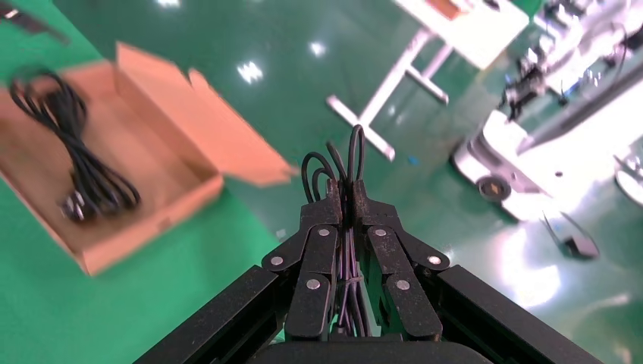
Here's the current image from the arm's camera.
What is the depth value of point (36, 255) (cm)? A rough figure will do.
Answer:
From the viewpoint of this photo, point (36, 255) is 35 centimetres away.
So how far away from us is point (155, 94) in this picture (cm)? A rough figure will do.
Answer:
The depth of point (155, 94) is 50 centimetres.
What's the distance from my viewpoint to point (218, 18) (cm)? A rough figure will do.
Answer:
Seen from the camera, point (218, 18) lies at a depth of 198 centimetres.
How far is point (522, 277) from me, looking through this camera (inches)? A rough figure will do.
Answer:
Measured from the camera, point (522, 277) is 68 inches away.
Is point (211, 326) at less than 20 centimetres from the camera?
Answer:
Yes
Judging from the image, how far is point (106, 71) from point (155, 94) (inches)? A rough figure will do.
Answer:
From point (106, 71) to point (155, 94) it is 3 inches.
